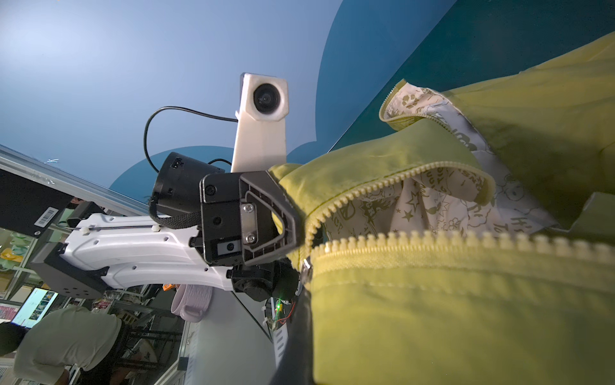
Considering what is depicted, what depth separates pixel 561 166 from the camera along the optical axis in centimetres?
20.6

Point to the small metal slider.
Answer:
(306, 266)

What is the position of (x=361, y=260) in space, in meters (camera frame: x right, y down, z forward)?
(0.015, 0.023, 0.064)

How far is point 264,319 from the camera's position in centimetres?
47.9

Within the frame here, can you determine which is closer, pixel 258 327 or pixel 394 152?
pixel 394 152

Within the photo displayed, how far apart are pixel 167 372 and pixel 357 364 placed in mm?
884

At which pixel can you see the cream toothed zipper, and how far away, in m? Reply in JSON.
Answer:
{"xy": [432, 240], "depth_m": 0.054}

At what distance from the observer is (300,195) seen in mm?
125

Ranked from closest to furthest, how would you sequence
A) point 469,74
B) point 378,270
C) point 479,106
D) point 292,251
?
point 378,270
point 292,251
point 479,106
point 469,74

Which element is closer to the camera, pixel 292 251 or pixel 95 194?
pixel 292 251

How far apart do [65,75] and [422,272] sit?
698mm

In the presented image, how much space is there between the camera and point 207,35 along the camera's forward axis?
18.60 inches

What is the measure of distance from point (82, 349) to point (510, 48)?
3.320m

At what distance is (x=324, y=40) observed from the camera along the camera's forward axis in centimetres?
53.5

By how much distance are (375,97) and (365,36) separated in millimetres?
141

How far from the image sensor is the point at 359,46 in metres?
0.553

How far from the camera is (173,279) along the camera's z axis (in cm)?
34.0

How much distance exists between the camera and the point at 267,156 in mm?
189

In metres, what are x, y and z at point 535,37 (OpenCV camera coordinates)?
(0.353, -0.206, 0.334)
